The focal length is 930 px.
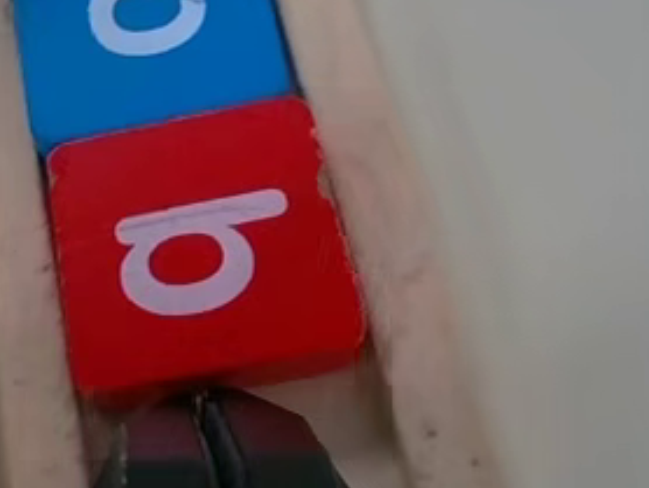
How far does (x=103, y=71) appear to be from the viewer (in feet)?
0.377

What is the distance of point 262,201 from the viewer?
0.346 feet

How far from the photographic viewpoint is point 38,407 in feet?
0.327

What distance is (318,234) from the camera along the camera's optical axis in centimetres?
10.4

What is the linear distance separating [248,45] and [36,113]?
2.8cm

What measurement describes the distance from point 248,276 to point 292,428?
23 mm

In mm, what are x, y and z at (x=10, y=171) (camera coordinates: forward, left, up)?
(115, 40, 10)

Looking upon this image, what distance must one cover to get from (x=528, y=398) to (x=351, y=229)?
0.090 feet

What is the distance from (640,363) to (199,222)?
2.07 inches

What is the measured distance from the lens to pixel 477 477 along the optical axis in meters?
0.102

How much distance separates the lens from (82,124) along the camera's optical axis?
4.36 inches

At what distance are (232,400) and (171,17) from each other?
0.054m

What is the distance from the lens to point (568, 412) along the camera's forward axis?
0.108 m

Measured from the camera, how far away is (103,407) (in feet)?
0.313

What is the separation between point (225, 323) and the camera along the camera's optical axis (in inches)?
3.85

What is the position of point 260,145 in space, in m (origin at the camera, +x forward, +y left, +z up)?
(0.109, 0.008, 0.011)

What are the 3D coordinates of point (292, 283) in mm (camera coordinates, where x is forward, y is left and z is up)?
(101, 4, -4)
